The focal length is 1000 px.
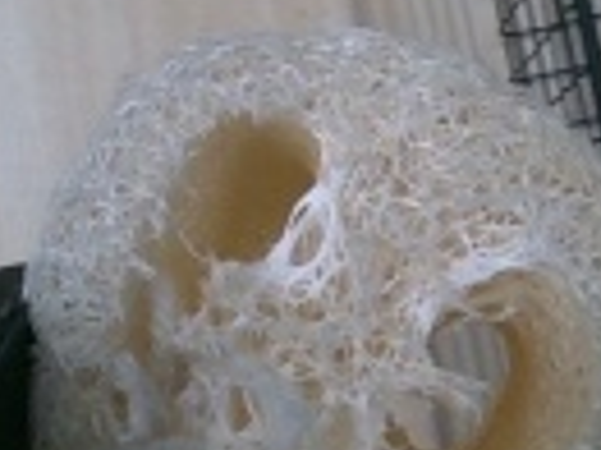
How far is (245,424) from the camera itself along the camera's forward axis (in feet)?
0.27

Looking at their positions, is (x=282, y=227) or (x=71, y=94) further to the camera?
(x=71, y=94)

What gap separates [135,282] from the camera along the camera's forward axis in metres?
0.09

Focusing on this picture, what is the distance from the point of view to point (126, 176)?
0.09 meters

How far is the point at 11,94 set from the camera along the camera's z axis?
0.26 metres

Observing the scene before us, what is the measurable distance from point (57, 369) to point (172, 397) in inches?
0.43

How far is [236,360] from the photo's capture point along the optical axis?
0.08 metres

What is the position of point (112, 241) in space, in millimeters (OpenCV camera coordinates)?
(-16, 1, 86)

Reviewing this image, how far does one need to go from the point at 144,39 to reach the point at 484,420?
194mm

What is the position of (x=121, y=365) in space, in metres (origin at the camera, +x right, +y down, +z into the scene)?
(-0.016, 0.012, 0.085)

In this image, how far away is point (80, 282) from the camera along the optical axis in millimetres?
86

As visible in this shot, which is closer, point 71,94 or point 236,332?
point 236,332

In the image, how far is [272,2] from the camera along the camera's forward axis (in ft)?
0.86

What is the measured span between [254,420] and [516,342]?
0.079ft

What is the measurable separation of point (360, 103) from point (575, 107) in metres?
0.18

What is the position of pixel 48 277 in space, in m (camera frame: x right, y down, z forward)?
(-0.023, 0.005, 0.088)

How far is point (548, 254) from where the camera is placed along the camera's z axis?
86mm

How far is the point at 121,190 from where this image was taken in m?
0.09

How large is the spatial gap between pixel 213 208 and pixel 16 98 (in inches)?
7.42

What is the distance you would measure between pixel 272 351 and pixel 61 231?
0.073 feet
